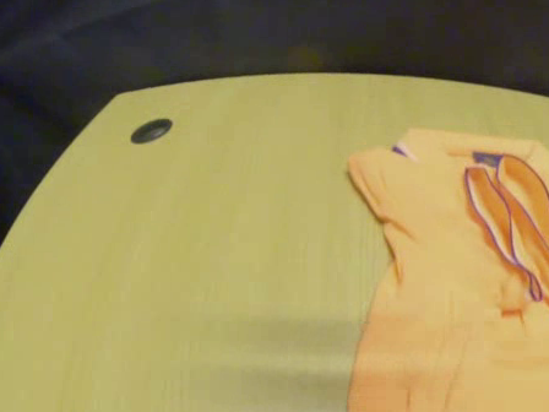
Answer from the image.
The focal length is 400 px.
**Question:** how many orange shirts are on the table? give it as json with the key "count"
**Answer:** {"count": 1}

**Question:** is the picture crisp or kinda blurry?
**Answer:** kinda blurry

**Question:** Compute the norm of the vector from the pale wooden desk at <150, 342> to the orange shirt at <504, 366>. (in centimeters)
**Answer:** 23

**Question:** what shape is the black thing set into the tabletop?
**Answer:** round, looks oval from this angle

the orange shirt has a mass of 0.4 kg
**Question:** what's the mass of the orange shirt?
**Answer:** 0.4 kg

